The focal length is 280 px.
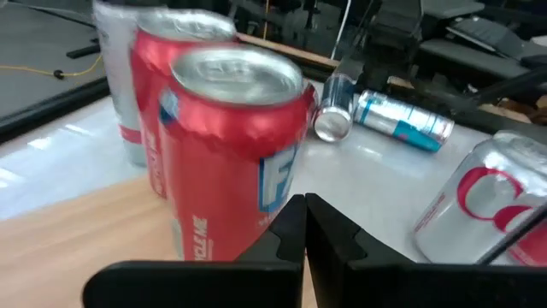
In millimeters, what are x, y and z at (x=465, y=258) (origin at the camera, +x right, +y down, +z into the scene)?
(158, 85, 228)

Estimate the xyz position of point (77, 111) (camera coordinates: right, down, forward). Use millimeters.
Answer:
(-251, -57, 346)

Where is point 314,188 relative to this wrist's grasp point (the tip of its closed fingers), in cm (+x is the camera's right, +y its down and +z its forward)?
(3.3, 1.6, 19.9)

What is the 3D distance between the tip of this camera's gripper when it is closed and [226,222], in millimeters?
36

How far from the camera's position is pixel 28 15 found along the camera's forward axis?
9.157 feet

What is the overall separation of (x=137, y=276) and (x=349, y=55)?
27.61 inches

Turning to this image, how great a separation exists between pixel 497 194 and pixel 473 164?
0.085ft

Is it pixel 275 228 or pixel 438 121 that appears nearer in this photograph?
pixel 275 228

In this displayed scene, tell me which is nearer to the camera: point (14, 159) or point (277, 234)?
point (277, 234)

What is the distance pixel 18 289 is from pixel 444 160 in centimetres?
46.4

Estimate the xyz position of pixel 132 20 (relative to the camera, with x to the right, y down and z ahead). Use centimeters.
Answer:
(-10.7, -10.2, 20.5)

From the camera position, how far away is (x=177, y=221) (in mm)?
137

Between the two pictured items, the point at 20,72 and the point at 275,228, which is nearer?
the point at 275,228

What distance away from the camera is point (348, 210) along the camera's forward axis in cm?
29.3

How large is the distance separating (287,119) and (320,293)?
0.060m

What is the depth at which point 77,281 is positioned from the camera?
0.150m

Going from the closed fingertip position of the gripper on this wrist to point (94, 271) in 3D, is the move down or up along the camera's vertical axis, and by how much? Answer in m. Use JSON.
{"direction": "down", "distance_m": 0.046}

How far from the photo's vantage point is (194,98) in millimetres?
98

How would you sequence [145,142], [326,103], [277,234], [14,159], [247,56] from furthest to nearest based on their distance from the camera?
[326,103] → [14,159] → [145,142] → [247,56] → [277,234]

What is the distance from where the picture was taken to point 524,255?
0.862ft

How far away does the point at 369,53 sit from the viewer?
0.510 m

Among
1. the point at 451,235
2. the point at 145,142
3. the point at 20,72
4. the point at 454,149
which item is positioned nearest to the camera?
the point at 145,142

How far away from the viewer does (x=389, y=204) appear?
1.014 feet

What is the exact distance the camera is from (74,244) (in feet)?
0.546

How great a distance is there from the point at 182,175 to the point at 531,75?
1.848ft

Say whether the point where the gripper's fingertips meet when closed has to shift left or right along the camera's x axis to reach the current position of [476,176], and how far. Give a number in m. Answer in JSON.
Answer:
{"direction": "right", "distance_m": 0.139}

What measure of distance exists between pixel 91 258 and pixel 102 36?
0.166 m
